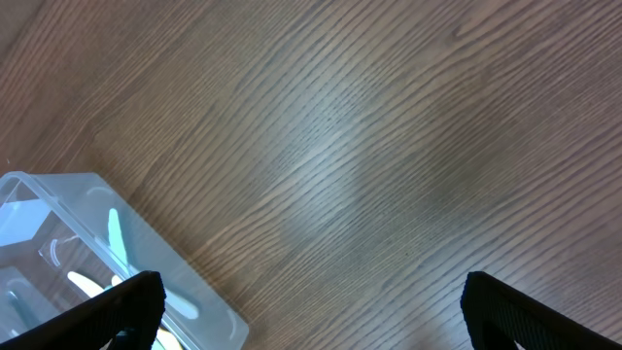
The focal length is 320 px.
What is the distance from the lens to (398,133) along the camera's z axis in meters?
0.334

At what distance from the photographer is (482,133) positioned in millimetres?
317

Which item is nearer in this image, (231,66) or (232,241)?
(231,66)

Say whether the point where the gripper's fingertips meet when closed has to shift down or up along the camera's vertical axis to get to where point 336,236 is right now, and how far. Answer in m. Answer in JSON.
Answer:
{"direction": "down", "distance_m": 0.037}

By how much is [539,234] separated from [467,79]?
0.174 m

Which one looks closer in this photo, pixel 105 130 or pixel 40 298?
pixel 105 130

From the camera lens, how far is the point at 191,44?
1.213 ft

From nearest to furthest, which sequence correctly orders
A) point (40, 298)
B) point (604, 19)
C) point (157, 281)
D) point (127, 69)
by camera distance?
point (157, 281), point (604, 19), point (127, 69), point (40, 298)

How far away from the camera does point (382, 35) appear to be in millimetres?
326

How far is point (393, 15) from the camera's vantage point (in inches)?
12.69

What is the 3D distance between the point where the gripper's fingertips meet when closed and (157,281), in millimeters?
45

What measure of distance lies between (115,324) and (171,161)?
0.346 meters

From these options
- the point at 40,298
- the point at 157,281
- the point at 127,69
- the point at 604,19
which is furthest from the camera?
the point at 40,298

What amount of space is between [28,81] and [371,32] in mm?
456

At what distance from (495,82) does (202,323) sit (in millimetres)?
438

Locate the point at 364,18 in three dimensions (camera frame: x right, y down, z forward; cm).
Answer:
(5.9, -16.2, 32.8)

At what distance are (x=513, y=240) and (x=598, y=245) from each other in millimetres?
75

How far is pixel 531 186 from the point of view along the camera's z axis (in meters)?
0.314

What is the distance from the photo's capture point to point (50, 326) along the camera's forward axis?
62 millimetres

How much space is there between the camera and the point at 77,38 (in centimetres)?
40.0

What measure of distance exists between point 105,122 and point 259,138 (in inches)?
8.37

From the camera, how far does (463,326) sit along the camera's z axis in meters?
0.342

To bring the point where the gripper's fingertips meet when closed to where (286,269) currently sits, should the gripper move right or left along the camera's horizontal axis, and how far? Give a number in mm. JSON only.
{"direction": "left", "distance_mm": 26}

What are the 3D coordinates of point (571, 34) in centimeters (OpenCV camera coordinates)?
(24.7, -13.0, 29.3)

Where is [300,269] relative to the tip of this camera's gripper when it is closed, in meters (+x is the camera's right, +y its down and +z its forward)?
(-0.009, 0.079, 0.278)

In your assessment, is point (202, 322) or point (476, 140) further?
point (202, 322)

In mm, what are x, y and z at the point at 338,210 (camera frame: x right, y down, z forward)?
(34, 41, 356)
